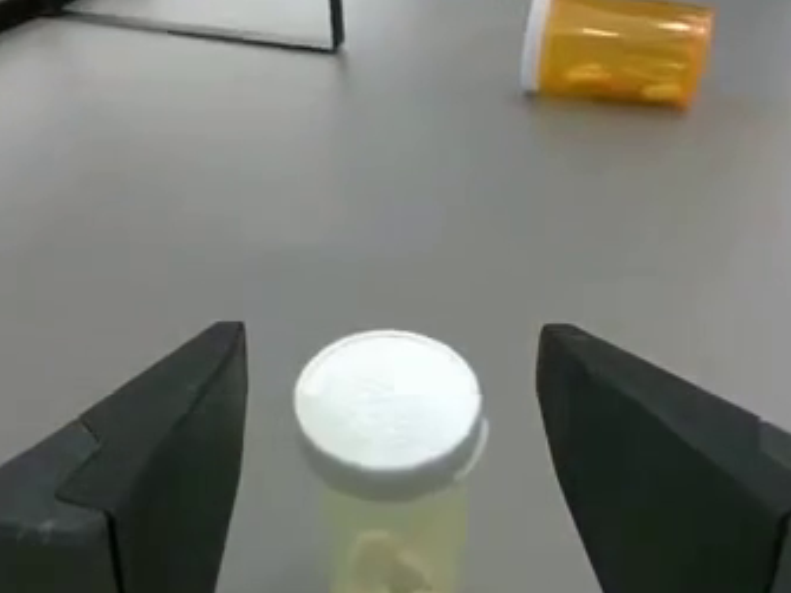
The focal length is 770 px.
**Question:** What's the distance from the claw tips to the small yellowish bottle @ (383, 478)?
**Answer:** 1.8 cm.

